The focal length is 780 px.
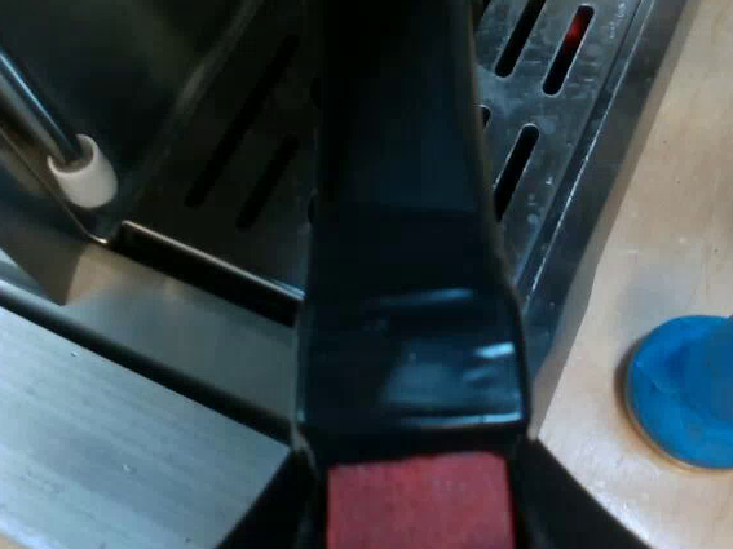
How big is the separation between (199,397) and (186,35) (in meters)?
0.105

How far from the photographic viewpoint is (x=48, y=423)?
0.687 feet

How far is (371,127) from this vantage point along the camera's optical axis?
0.104m

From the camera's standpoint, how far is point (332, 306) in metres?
0.090

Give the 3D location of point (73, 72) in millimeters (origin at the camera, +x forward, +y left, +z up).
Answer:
(191, 69, 48)

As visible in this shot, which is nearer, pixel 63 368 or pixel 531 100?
pixel 63 368

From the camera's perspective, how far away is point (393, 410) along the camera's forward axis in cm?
8.6

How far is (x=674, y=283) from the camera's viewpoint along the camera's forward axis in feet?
0.911

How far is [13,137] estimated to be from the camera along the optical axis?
0.590ft

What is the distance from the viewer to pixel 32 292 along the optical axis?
0.727 feet

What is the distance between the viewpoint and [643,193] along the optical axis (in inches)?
11.52

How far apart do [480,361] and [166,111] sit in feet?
0.569

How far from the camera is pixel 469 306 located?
0.091 m

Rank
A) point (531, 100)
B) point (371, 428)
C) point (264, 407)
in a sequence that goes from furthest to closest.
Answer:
point (531, 100) → point (264, 407) → point (371, 428)

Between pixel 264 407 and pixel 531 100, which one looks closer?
pixel 264 407

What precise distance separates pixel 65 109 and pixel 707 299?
215 millimetres

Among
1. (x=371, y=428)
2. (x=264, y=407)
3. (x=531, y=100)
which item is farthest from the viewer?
(x=531, y=100)

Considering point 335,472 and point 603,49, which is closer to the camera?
point 335,472

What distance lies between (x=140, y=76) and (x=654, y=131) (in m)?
0.193

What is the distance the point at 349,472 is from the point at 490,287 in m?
0.027

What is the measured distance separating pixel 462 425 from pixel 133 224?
0.162 meters

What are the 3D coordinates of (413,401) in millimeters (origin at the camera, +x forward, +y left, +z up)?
(86, -5, -14)

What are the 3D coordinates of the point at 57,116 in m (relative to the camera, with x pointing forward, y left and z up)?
(0.181, 0.069, 0.035)
